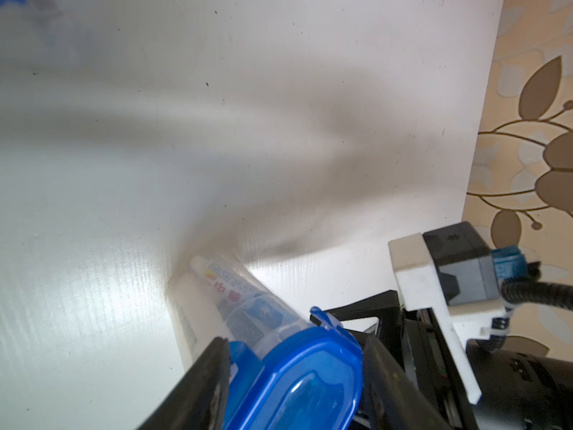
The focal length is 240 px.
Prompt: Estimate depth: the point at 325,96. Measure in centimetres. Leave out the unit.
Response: 25.4

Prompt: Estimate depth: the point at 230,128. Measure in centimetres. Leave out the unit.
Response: 20.7

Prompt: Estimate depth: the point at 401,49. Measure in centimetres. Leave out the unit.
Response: 30.9

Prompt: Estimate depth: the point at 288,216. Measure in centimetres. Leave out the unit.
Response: 26.1

